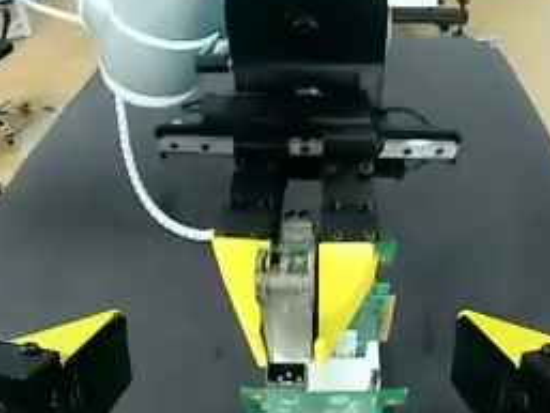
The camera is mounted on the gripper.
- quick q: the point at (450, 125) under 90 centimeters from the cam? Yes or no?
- Yes
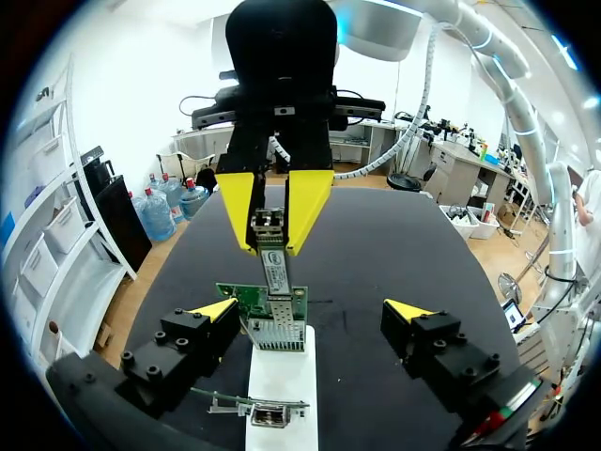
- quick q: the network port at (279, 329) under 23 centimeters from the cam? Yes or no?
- Yes
